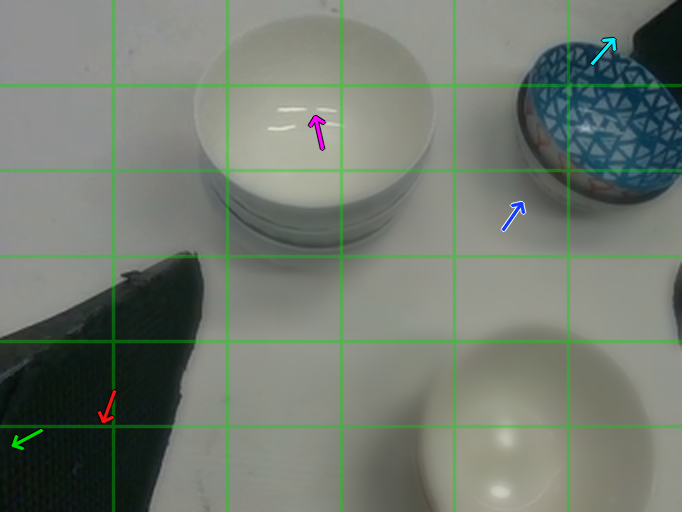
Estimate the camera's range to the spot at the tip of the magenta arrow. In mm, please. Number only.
421
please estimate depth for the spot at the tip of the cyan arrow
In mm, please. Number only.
597
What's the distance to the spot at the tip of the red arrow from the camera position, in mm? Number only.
118
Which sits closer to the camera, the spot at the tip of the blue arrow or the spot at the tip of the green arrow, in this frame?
spot at the tip of the green arrow
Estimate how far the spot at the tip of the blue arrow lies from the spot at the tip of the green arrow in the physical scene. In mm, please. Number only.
449
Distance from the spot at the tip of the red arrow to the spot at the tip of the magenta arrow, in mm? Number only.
318
